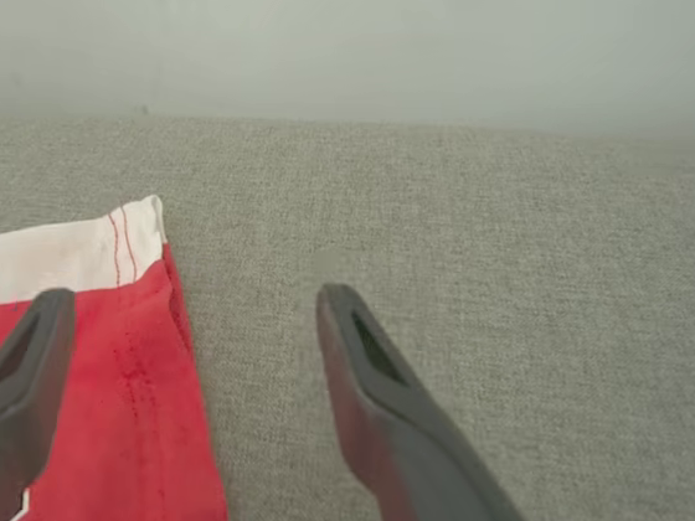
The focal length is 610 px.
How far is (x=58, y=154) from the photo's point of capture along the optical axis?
24.4 cm

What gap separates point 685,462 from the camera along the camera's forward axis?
0.155 meters

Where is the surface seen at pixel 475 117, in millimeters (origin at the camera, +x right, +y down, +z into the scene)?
(77, -89, 408)

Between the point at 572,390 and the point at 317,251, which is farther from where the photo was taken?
the point at 317,251

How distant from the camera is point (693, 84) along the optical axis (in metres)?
0.390

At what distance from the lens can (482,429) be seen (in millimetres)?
156

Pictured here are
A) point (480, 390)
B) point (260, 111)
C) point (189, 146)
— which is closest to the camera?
point (480, 390)

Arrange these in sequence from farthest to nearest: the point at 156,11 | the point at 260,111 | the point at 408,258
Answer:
the point at 260,111
the point at 156,11
the point at 408,258

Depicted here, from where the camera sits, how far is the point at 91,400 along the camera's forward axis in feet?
0.483

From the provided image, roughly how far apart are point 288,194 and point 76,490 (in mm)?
130

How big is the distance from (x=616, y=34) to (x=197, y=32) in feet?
0.776

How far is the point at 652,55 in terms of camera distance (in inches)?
14.93

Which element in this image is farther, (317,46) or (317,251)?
(317,46)

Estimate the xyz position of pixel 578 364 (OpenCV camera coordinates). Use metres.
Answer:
(0.060, 0.028, 0.174)

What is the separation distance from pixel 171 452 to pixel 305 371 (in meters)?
0.042

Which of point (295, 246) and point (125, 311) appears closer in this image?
point (125, 311)

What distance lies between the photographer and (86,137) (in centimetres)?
25.6

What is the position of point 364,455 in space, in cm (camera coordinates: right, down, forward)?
(0.2, 2.8, 8.9)

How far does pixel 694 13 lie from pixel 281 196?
268mm

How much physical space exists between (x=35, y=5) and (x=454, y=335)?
342 millimetres

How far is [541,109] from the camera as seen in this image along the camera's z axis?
15.89 inches

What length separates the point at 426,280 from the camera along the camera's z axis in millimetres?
194

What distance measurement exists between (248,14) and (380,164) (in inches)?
7.03
